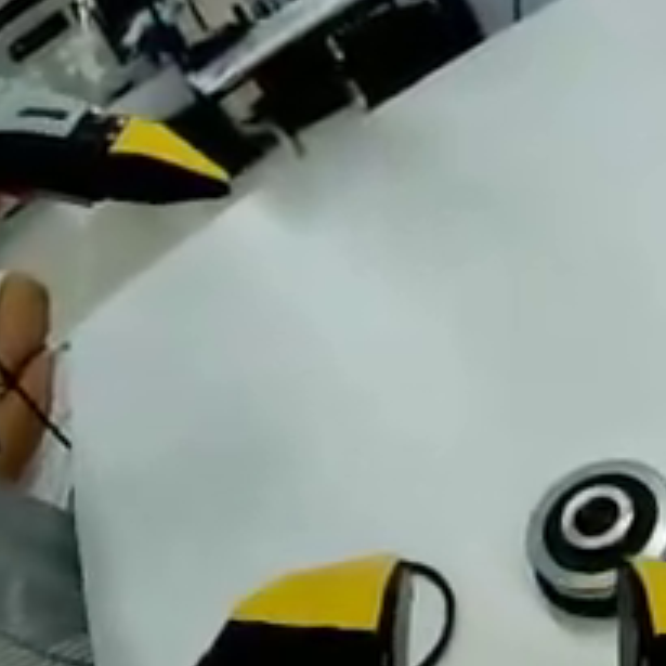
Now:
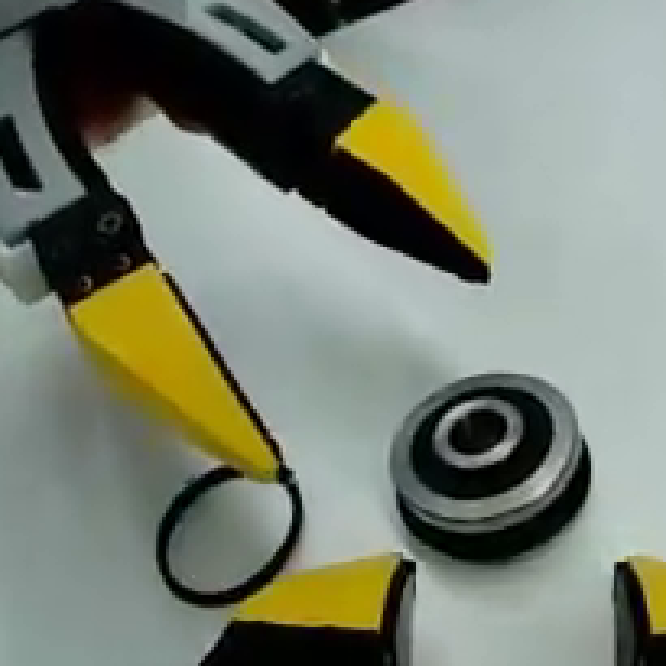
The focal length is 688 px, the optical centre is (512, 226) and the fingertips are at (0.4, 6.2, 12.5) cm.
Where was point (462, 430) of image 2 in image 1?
[584, 515]
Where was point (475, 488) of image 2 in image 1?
[603, 563]
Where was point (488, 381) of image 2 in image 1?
[597, 470]
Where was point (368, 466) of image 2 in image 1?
[510, 553]
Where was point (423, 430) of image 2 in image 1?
[552, 518]
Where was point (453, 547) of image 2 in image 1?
[585, 610]
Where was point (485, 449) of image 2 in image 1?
[606, 530]
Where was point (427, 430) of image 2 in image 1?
[554, 518]
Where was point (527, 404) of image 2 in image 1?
[633, 487]
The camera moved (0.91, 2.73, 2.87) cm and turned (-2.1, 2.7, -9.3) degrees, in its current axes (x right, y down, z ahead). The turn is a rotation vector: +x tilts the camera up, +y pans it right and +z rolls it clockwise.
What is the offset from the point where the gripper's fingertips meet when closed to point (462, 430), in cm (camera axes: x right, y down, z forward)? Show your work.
Same point in image 1: (584, 515)
Lens distortion: too large to triangulate
Depth ≈ 14.5 cm
Right of the camera = (x − centre x) × depth ÷ focal length = (462 − 512) × 14.5 ÷ 688 = -1.1 cm
Down from the camera = (y − centre y) × depth ÷ focal length = (430 − 226) × 14.5 ÷ 688 = 4.3 cm
From the fingertips = (right, down, depth) − fingertips = (-1.1, 4.3, 14.5) − (0.4, 6.2, 12.5) = (-1.5, -1.9, 2.0) cm
Between the fingers? no
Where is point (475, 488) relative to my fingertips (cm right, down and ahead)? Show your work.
Same point in image 1: (603, 563)
Lens distortion: too large to triangulate
Depth ≈ 13.3 cm
Right of the camera ≈ -0.7 cm
Down from the camera ≈ 5.3 cm
From the fingertips = (right, down, depth) − fingertips = (-0.7, 5.3, 13.3) − (0.4, 6.2, 12.5) = (-1.1, -0.9, 0.8) cm
Between the fingers? maybe
